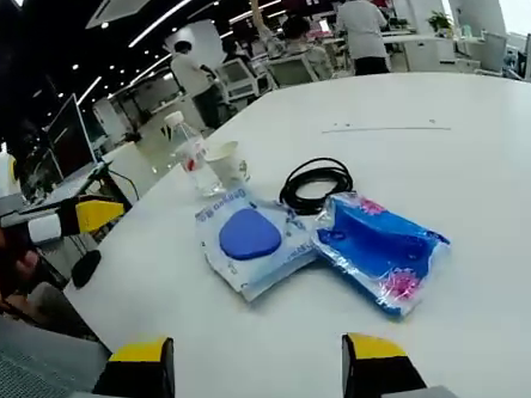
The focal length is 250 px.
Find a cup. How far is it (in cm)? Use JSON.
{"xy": [224, 159], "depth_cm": 40.3}
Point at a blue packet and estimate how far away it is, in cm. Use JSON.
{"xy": [384, 251], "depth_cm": 22.3}
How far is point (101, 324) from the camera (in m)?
0.332
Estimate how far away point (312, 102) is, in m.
0.731
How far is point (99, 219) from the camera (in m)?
0.202
